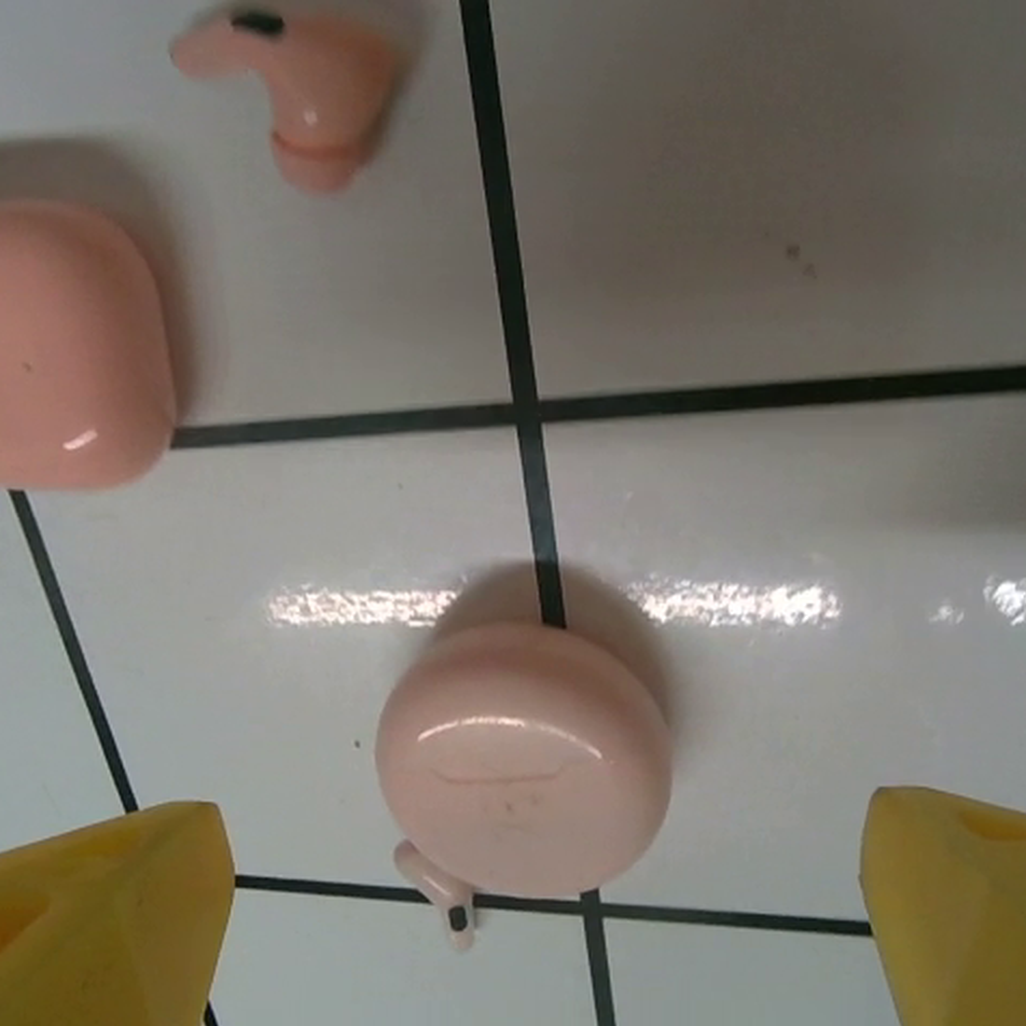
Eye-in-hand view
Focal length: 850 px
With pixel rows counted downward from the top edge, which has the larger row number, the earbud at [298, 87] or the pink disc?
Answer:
The pink disc.
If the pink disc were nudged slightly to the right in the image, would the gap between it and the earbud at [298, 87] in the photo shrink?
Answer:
No.
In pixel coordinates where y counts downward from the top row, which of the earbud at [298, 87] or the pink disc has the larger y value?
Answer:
The pink disc.
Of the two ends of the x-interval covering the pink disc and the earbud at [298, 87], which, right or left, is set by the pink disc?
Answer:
Right.
